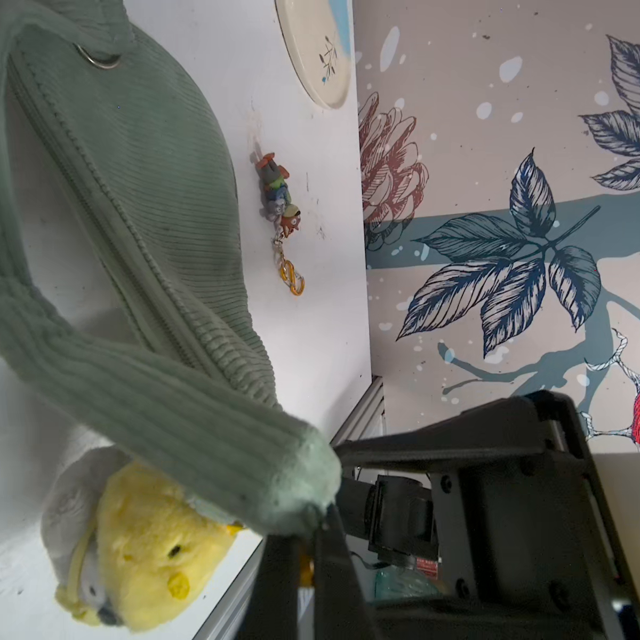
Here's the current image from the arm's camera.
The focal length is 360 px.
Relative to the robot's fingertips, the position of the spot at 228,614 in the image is lower.
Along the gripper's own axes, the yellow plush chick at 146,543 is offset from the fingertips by 6 cm to the left, 4 cm down and 2 cm forward.
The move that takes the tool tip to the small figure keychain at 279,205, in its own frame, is 3 cm to the left, 1 cm up and 31 cm forward.
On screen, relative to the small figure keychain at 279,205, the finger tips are lower.
